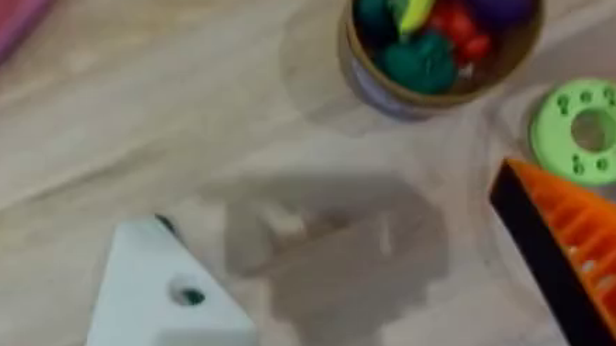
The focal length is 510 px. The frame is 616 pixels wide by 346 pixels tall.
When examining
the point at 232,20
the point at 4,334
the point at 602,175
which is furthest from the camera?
the point at 232,20

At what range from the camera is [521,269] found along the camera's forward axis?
0.468 m

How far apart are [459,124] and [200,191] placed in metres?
0.250

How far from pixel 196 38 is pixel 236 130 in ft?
0.345

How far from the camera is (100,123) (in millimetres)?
484

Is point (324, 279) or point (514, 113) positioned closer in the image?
point (324, 279)

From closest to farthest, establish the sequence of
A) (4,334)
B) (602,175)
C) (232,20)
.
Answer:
(4,334)
(602,175)
(232,20)

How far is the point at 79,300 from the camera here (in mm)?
444

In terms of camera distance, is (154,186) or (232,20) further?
(232,20)

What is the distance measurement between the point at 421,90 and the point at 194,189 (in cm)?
21.9

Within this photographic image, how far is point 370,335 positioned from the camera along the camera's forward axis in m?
0.449

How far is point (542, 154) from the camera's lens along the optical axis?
475mm

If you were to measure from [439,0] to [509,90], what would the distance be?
11.4 centimetres

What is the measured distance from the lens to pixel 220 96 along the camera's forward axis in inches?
19.49

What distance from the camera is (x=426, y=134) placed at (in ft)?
1.620

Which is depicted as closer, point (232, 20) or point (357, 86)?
point (357, 86)

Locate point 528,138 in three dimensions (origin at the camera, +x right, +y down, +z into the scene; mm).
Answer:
(200, -31, 497)

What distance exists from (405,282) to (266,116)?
0.651ft

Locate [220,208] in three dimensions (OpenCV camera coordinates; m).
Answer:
(-0.082, 0.033, 0.470)

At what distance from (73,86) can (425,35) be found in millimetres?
336

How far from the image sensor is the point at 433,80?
1.449ft

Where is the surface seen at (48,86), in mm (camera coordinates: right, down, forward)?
(-260, -87, 490)

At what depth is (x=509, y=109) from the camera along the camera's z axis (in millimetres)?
502
